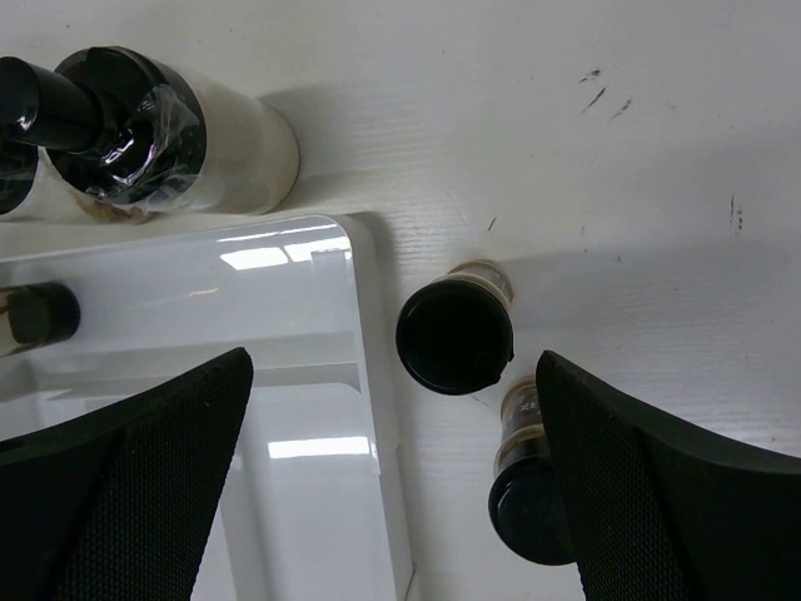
gripper advance to level with the labelled jar seen at x=454, y=337 - 0.7 in
the labelled jar seen at x=454, y=337 left-right relation to gripper - right
